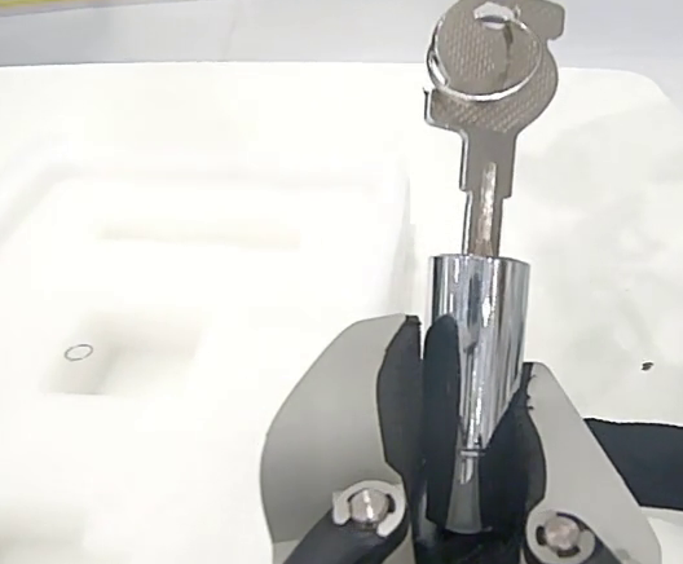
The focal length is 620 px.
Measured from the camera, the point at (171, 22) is 251 cm away.
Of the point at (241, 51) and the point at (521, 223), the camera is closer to the point at (521, 223).
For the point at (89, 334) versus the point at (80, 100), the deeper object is the point at (80, 100).
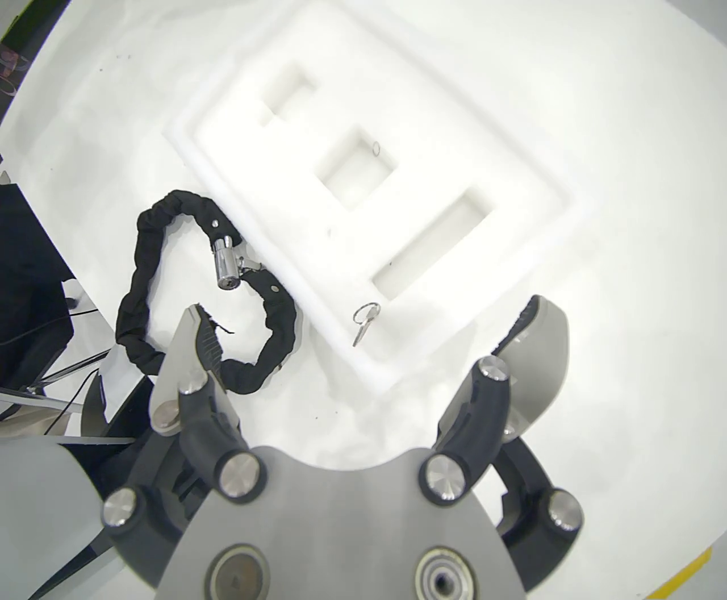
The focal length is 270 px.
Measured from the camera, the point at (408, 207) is 20 cm away.
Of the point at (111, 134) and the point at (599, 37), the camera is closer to the point at (599, 37).
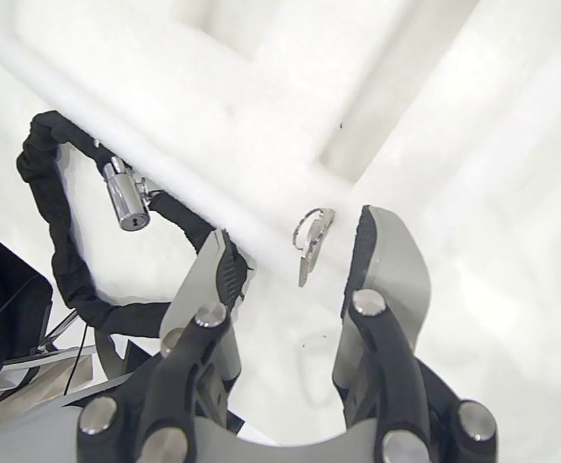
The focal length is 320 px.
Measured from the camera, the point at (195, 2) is 15 cm away.
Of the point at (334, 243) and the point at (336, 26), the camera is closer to the point at (336, 26).
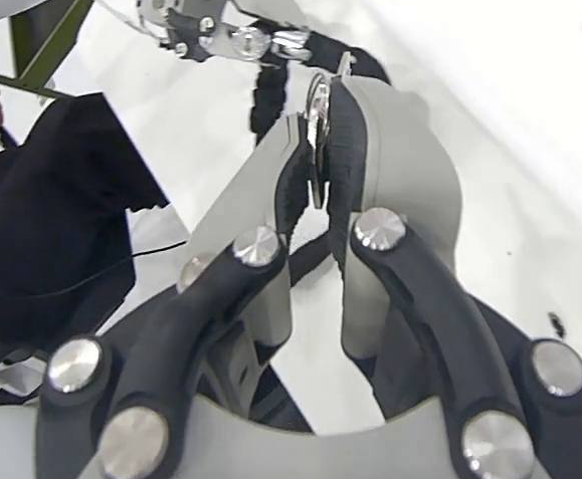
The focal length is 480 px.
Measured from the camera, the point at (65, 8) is 108 cm away.
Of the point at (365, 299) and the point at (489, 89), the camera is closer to the point at (365, 299).
